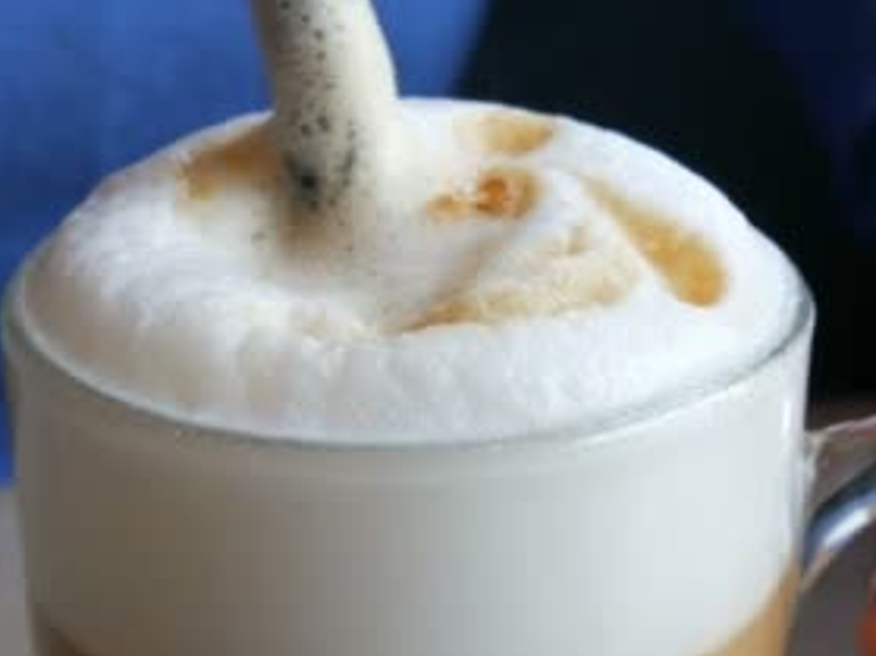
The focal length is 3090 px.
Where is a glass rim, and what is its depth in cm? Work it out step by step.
Location: (541, 437)
Endpoints: (7, 362), (786, 356)
Span in the image = √((786 - 7)² + (362 - 356)²) = 779 px
True span ≈ 7.5 cm
Distance = focal length · true span / span in the image = 3090 · 7.5 / 779 = 29.7 cm
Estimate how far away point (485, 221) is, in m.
0.310
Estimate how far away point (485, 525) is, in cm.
28.9
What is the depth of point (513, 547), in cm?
29.2
